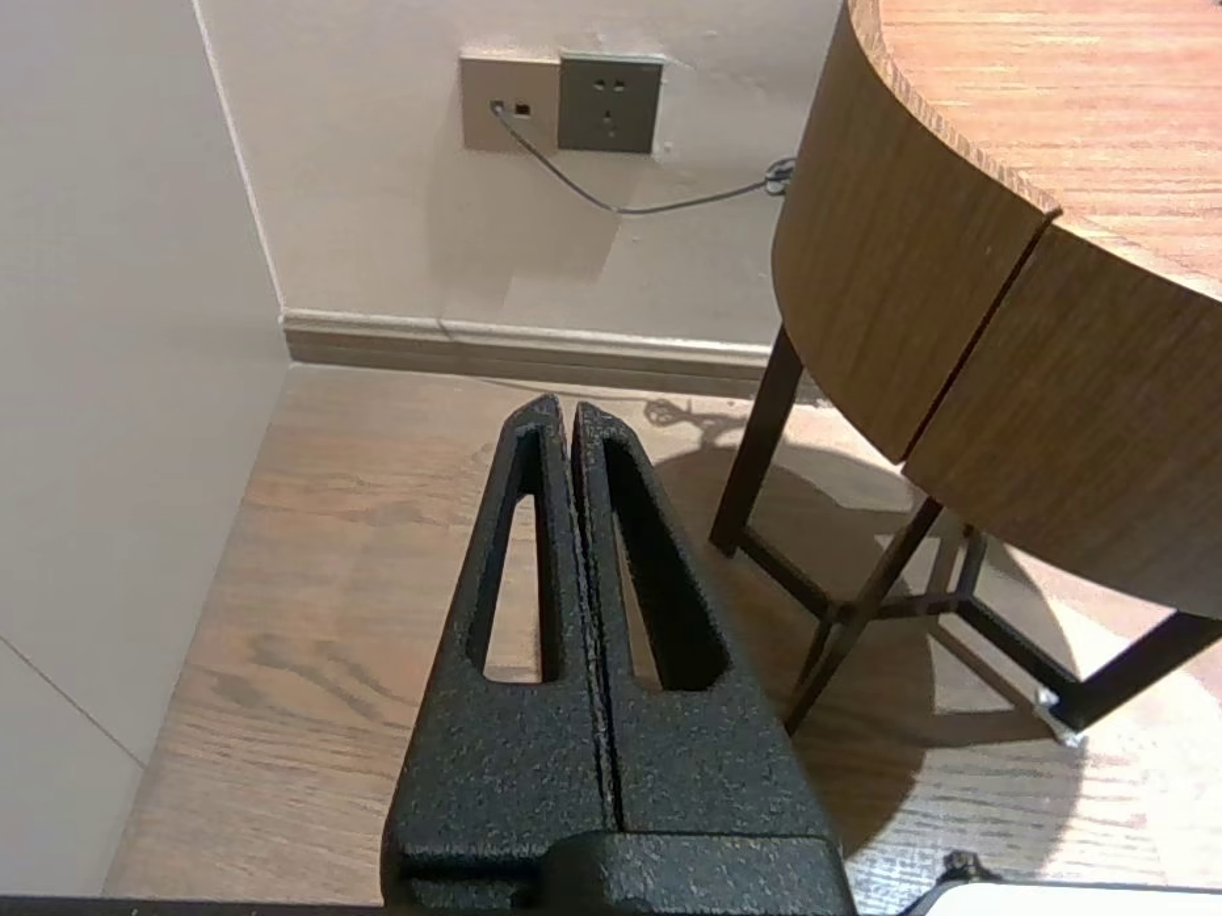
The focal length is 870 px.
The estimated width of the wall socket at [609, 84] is 9.0 centimetres.
